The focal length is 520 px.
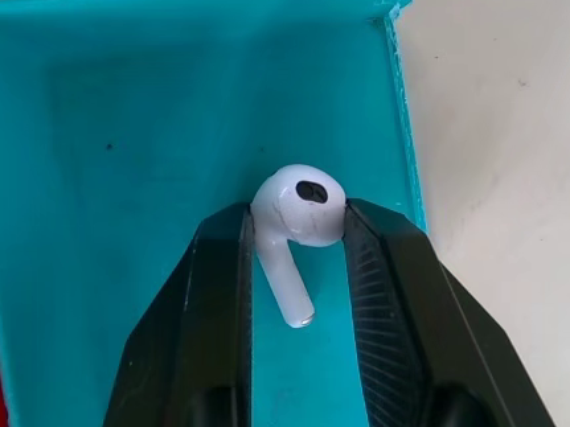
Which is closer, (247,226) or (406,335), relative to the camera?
(406,335)

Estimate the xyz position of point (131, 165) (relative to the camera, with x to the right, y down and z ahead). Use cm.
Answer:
(-3.2, -1.0, 10.9)

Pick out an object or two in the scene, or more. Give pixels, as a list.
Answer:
- blue tray (131, 124)

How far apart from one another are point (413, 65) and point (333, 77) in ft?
0.064

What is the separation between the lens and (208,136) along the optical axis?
110 millimetres

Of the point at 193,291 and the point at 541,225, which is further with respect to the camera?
the point at 541,225

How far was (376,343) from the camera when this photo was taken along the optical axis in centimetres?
7.6

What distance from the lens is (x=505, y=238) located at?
129 mm

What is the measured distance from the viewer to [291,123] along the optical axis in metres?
0.114

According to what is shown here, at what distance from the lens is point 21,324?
0.087 meters

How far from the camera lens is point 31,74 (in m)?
0.100

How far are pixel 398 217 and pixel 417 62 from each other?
0.051 m

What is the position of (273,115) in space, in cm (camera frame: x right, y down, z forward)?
(-0.3, -2.2, 11.4)

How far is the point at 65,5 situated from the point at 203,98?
0.035 metres

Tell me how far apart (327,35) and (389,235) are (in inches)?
2.20

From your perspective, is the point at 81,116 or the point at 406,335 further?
the point at 81,116

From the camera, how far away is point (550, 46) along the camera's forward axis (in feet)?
0.410

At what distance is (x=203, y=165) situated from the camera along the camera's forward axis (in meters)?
0.111
